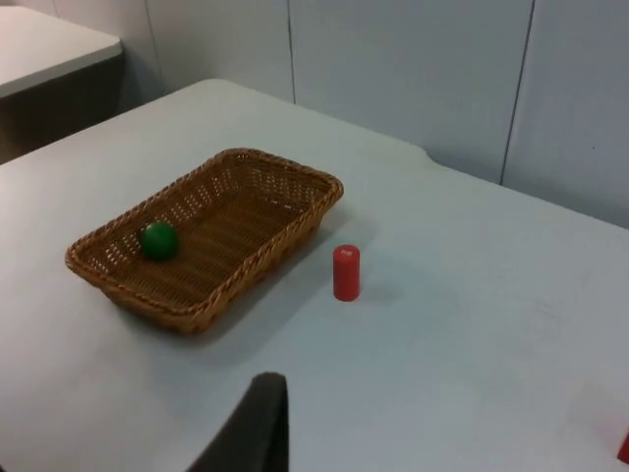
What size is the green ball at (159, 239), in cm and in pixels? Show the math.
Real size: about 4.5 cm
Edges: (159, 222), (159, 261)
Apparent size = 261 - 222 = 39 px
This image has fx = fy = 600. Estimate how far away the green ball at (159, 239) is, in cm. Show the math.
Distance = focal length * real size / apparent size = 600 * 4.5 / 39 = 69.2 cm
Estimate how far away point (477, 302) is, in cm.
66.4
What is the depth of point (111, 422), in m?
0.552
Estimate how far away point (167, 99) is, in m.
1.132
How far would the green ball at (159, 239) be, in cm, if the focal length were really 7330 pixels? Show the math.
Distance = focal length * real size / apparent size = 7330 * 4.5 / 39 = 845.8 cm
